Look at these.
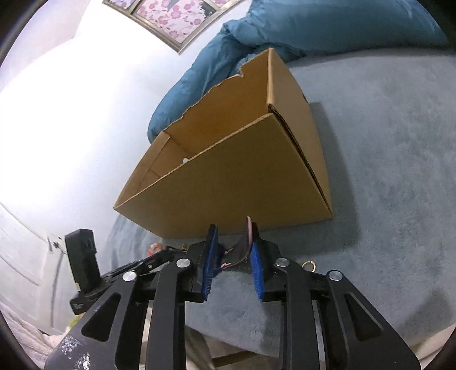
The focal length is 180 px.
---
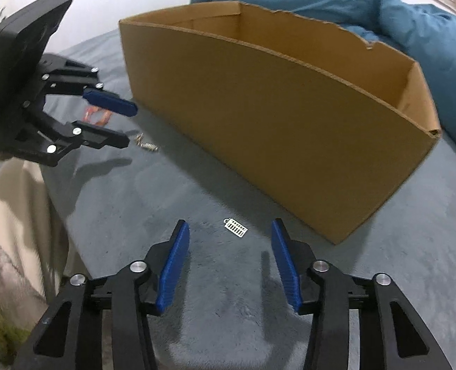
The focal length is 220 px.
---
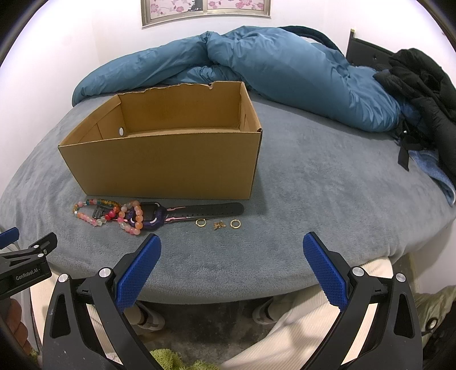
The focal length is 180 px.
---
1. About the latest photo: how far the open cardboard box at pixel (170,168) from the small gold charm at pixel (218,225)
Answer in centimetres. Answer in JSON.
{"result_cm": 9.3}
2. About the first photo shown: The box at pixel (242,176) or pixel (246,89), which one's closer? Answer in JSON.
{"result": "box at pixel (242,176)"}
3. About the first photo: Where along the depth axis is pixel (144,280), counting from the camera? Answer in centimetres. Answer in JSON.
{"result_cm": 6.9}
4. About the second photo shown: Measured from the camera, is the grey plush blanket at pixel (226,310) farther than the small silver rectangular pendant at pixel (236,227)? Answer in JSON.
{"result": false}
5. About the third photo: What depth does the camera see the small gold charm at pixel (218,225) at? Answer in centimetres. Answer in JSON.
{"result_cm": 21.9}
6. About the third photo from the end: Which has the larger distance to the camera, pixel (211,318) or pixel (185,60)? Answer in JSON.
{"result": "pixel (185,60)"}
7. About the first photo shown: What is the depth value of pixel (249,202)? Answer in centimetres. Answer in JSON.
{"result_cm": 14.1}
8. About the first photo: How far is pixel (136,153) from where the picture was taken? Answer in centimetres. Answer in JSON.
{"result_cm": 160.2}
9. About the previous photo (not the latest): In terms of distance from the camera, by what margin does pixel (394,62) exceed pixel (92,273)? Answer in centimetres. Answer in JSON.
{"result_cm": 3.4}
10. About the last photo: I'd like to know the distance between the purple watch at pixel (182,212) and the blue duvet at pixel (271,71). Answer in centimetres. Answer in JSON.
{"result_cm": 44.7}
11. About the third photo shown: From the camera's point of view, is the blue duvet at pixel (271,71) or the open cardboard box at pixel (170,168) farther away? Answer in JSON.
{"result": "blue duvet"}
